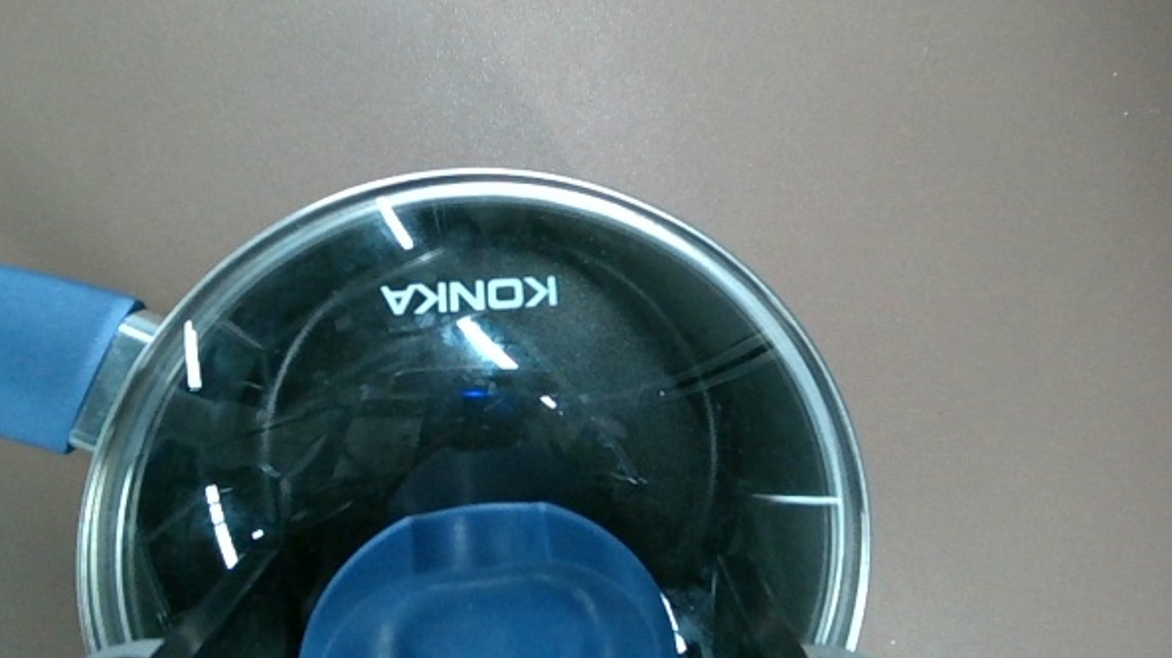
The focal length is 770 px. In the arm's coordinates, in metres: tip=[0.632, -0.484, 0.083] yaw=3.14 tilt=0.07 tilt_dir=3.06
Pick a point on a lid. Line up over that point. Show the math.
Lid: pixel (564, 376)
Going straight down, the gripper lands at: (501, 572)
Gap right in the image ≈ 0.015 m
Gap up in the image ≈ 0.040 m
Image right, in the arm's axes = (cos(yaw), sin(yaw)) = (cos(3.14), sin(3.14)) = (-1.000, 0.002)
Image up, in the arm's axes = (-sin(yaw), cos(yaw)) = (-0.002, -1.000)
Move = gap right × image right + gap up × image up = 0.015 × (-1.000, 0.002) + 0.040 × (-0.002, -1.000) = (-0.015, -0.040) m
Goal = tip + move = (0.632, -0.484) + (-0.015, -0.040) = (0.617, -0.524) m
Length of the move = √((-0.015)² + (-0.040)²) = 0.043 m
Lined up to begin with (within 0.02 m)? 0.043 ≥ 0.02, so no
